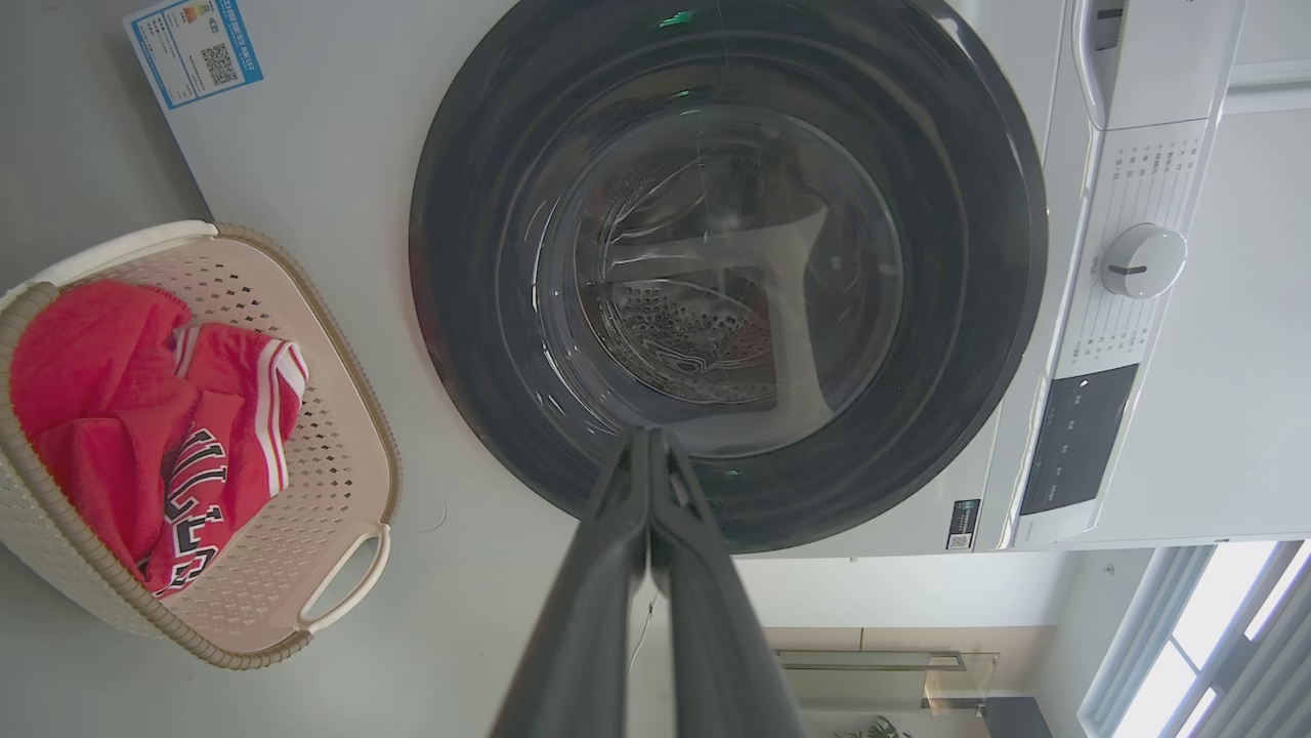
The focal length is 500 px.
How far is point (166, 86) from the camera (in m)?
0.340
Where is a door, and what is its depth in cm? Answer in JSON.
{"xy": [492, 338], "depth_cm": 40.2}
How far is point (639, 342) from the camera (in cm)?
46.0
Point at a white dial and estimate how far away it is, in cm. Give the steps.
Location: (1142, 259)
Endpoints: (1131, 298), (1154, 224)
Apparent size = √((1154 - 1131)² + (298 - 224)²) = 77 px
Actual size ≈ 5.3 cm
Distance = focal length × actual size / apparent size = 500 × 5.3 / 77 = 34.4 cm
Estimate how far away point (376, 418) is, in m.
0.445
